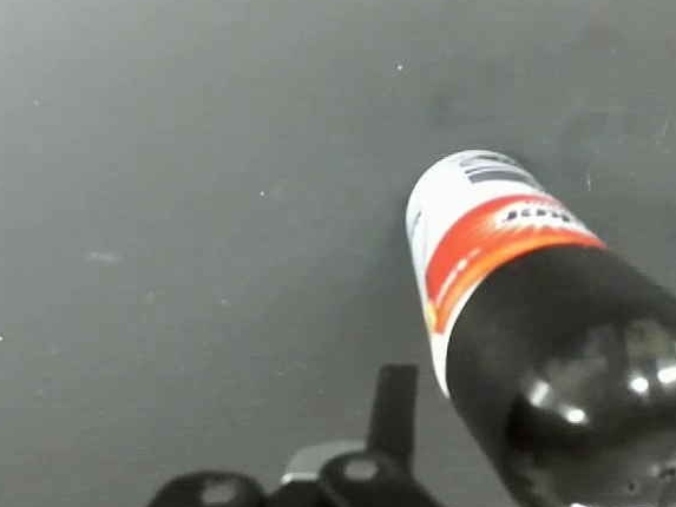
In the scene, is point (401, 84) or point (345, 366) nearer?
point (401, 84)

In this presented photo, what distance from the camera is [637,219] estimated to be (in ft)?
1.08

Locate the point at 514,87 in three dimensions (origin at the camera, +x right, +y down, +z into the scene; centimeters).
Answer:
(6.5, -6.1, 31.7)

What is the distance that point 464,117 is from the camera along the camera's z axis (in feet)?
1.05

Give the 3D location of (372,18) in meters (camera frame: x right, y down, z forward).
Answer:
(0.013, -0.083, 0.312)

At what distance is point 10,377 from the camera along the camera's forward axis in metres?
0.35

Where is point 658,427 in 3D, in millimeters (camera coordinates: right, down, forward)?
(60, 32, 155)

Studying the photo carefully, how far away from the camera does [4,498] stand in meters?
0.37

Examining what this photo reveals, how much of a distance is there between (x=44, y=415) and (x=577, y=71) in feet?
0.81

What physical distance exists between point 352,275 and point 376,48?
8.5cm

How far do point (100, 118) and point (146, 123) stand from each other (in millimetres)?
16

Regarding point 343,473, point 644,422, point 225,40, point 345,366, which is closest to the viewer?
point 343,473

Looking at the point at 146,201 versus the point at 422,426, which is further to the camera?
the point at 422,426

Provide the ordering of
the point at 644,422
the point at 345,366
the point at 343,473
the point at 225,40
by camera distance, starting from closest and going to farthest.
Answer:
the point at 343,473 < the point at 644,422 < the point at 225,40 < the point at 345,366

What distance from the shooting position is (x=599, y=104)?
1.042 feet

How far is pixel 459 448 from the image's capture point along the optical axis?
358 mm

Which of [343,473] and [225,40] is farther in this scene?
[225,40]

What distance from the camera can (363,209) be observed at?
33.0cm

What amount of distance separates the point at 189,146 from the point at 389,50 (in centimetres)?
8.0

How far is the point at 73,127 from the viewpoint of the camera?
0.33 meters

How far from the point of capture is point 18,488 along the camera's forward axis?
36.6cm

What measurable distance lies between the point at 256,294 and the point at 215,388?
1.72 inches
